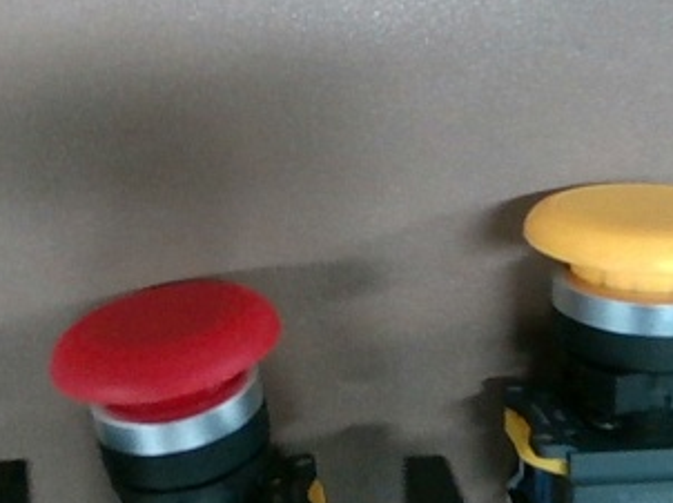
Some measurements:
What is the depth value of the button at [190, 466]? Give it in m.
roughly 0.14 meters
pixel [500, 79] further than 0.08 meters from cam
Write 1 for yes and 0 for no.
1
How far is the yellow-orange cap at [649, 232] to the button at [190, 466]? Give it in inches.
roughly 3 inches
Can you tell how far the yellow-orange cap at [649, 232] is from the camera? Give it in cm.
roughly 14 centimeters
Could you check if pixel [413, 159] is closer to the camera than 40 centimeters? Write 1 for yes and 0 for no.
1
